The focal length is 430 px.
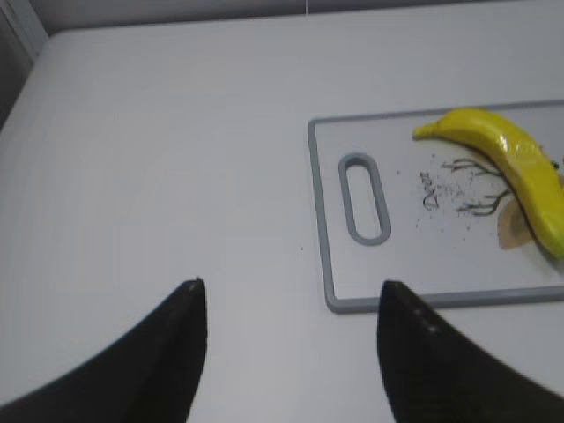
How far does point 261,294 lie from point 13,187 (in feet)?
0.993

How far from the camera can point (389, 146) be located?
46.8cm

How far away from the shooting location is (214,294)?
1.258 feet

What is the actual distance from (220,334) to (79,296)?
0.135m

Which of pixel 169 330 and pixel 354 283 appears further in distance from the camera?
pixel 354 283

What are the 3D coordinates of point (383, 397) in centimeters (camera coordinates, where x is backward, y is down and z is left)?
(-32.6, 14.9, -7.4)

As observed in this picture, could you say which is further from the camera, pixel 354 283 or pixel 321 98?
pixel 321 98

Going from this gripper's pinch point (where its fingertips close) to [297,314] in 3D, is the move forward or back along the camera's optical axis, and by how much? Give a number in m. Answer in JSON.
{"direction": "forward", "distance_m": 0.249}

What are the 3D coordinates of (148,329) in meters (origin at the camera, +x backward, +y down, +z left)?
(-0.090, 0.027, 0.028)

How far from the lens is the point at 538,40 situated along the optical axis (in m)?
0.567

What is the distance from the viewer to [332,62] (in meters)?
0.568

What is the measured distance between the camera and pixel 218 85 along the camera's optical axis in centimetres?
55.3

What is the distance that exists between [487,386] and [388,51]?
56.0 centimetres

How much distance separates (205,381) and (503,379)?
0.306 m

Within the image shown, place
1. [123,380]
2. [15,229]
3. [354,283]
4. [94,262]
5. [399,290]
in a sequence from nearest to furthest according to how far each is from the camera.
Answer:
[123,380] < [399,290] < [354,283] < [94,262] < [15,229]

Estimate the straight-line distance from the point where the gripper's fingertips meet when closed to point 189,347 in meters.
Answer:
0.030

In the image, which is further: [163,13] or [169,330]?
[163,13]

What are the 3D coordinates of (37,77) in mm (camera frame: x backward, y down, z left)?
(-584, -162, 331)

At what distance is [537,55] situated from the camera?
0.549 m

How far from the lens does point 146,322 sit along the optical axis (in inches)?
3.65

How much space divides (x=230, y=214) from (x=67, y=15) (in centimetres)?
43.9

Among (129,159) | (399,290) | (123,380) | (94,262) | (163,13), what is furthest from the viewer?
(163,13)

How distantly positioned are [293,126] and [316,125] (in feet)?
0.089

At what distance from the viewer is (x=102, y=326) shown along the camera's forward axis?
372mm

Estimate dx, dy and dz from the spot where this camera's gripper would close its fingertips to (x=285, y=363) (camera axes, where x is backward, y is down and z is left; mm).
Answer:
(-225, 99, 2)

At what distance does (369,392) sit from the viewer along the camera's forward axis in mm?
329

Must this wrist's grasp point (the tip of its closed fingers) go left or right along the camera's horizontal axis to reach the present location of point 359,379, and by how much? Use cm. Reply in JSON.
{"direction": "right", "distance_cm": 5.6}
